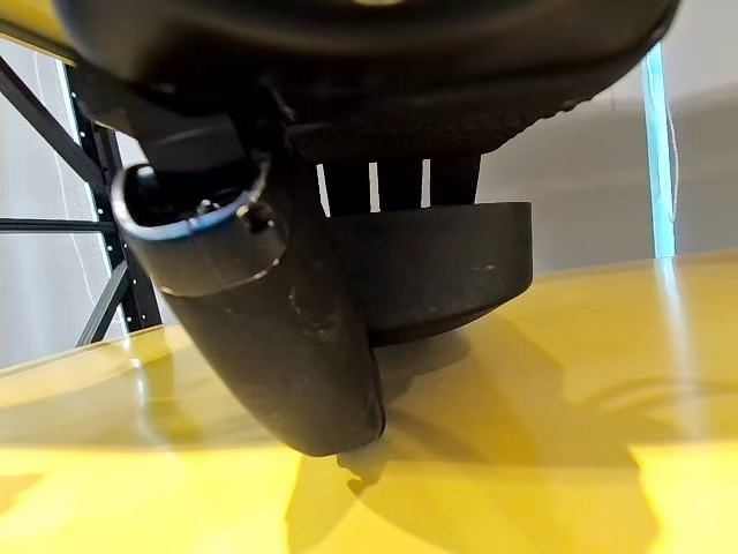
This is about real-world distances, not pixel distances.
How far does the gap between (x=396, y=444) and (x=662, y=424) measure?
0.288ft

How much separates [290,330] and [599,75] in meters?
0.070

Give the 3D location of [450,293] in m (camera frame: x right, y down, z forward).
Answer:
(0.024, 0.001, 0.103)

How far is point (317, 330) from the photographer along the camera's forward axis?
68 mm

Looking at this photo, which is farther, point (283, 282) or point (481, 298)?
point (481, 298)

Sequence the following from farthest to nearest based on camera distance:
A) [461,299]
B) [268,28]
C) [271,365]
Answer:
[461,299]
[271,365]
[268,28]

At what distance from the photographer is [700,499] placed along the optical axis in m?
0.083

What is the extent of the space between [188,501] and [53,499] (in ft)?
0.225

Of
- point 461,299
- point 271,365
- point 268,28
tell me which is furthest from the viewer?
point 461,299

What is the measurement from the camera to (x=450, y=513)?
93 millimetres

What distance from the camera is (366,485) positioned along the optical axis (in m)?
0.108

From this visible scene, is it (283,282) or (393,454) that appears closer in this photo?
(283,282)

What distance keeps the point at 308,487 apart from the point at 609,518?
0.083m

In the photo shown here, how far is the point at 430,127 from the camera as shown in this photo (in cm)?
7.0

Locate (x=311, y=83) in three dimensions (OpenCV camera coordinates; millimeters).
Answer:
(-9, -31, 52)

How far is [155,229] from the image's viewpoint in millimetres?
55

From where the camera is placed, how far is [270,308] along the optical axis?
62 mm

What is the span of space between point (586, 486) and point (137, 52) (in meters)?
0.132

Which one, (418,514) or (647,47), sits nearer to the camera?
(647,47)

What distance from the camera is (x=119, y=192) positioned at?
6.3cm

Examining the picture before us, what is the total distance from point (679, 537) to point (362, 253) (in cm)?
9.8

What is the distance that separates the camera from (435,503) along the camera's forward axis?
0.097 meters

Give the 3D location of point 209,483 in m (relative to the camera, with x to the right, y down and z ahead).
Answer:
(-0.056, 0.069, 0.124)
